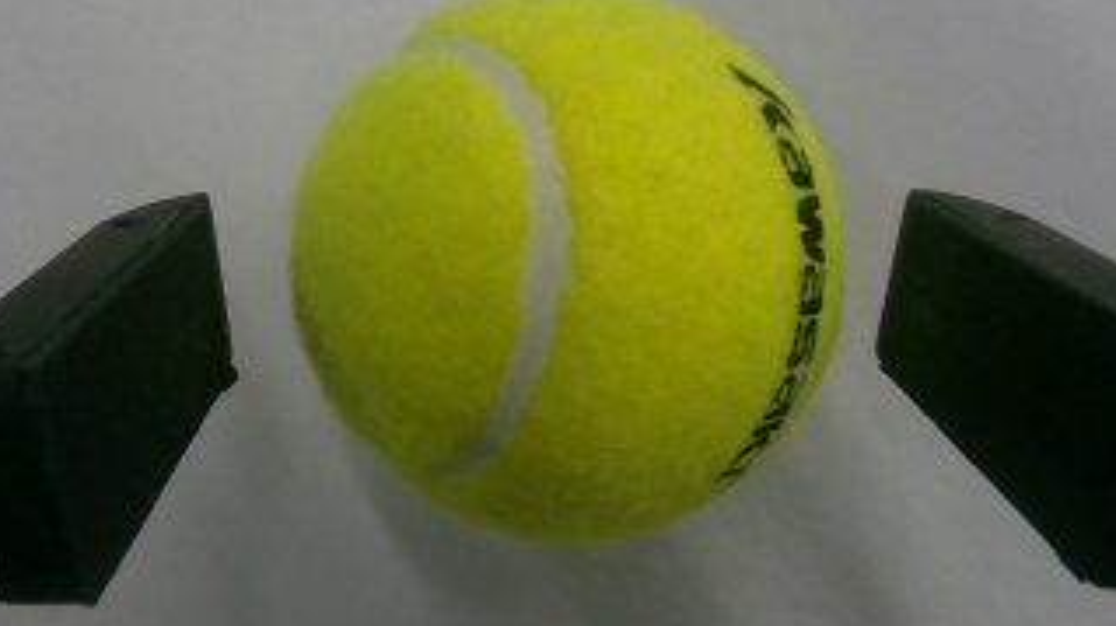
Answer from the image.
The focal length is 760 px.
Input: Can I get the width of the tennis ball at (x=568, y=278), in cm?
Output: Roughly 6 cm.
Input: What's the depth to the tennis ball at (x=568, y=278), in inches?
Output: Roughly 3 in.
